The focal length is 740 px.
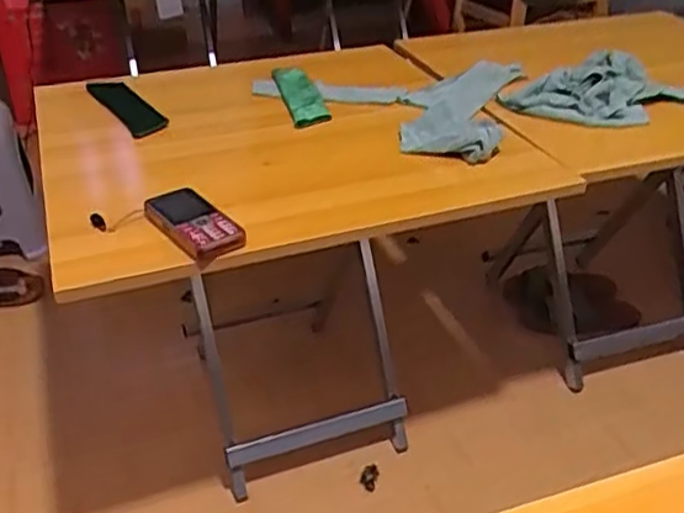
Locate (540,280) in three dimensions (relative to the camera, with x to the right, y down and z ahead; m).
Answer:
(0.412, 0.050, 1.528)

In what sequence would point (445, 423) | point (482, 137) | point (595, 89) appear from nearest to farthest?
point (482, 137)
point (595, 89)
point (445, 423)

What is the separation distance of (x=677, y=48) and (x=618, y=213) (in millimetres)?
355

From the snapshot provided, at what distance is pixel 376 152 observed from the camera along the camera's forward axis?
0.98 meters

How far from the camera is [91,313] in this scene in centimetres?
156.8

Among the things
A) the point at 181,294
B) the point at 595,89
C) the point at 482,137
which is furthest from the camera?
the point at 181,294

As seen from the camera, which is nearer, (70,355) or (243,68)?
(243,68)

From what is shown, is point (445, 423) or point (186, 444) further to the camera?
point (186, 444)

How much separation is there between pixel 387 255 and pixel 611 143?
0.80 m

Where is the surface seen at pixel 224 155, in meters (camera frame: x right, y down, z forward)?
(-0.160, -0.137, 1.010)

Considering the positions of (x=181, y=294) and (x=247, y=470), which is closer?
(x=247, y=470)

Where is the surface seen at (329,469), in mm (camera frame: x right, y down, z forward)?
(-20, 343, 1188)

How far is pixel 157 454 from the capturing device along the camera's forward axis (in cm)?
157.6

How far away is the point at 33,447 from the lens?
64.00 inches

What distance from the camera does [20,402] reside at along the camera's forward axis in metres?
1.63

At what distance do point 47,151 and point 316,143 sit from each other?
37.5 centimetres

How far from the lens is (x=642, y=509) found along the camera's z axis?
1.534 feet

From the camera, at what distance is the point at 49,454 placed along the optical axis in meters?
1.61

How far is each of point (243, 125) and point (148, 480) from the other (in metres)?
0.88

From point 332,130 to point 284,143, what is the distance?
0.08m

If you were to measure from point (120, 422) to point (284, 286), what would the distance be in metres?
0.53

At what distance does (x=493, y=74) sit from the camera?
116.4 centimetres

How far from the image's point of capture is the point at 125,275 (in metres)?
0.73
